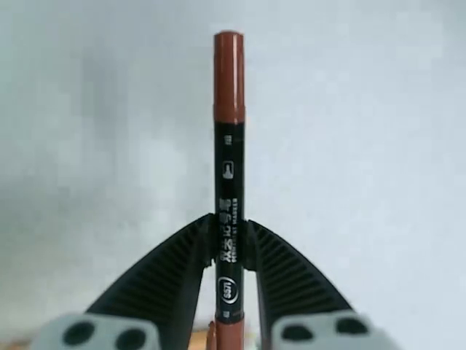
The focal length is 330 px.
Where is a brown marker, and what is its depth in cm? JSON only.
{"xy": [229, 131], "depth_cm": 12.2}
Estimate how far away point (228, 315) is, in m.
0.14
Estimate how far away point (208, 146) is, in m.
0.19
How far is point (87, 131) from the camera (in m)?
0.17
